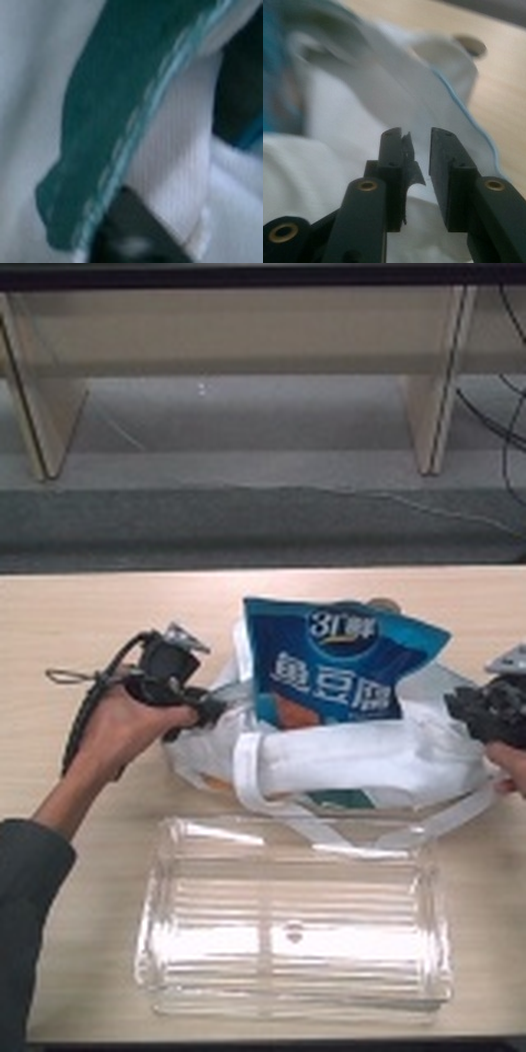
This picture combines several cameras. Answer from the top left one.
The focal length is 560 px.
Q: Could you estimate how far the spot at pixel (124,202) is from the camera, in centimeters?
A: ~9.3 centimeters
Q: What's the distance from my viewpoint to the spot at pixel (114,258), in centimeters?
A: ~7.9 centimeters
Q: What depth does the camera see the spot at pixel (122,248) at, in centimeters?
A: ~7.9 centimeters
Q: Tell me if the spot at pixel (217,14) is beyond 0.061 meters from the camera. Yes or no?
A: yes
